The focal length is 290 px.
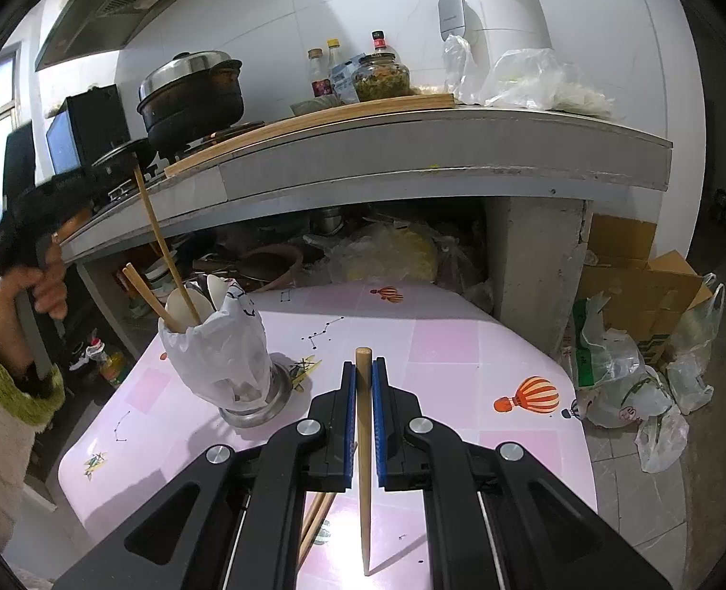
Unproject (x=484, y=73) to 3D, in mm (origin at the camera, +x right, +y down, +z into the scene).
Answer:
(178, -326, 312)

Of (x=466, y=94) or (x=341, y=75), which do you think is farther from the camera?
(x=341, y=75)

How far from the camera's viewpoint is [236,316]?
28.1cm

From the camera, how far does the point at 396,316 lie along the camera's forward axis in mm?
470

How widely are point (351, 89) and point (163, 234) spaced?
54.9 cm

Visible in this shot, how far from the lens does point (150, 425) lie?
353mm

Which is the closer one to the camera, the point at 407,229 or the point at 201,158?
the point at 201,158

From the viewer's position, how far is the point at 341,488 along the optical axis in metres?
0.063

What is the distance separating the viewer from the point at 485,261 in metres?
0.609

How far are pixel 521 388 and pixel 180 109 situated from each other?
0.828m

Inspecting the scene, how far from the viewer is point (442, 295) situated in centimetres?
49.2

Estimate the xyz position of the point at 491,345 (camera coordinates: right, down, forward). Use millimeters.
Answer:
(183, 71, 384)

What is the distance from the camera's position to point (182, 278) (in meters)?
0.849

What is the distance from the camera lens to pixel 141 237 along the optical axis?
52.7 centimetres

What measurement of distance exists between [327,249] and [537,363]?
0.515 m

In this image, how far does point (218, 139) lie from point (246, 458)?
495 millimetres

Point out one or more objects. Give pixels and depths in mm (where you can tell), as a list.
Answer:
- cardboard box [642,289]
- concrete counter [413,146]: 284 mm
- pink table [460,346]: 395 mm

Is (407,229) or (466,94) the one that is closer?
(466,94)
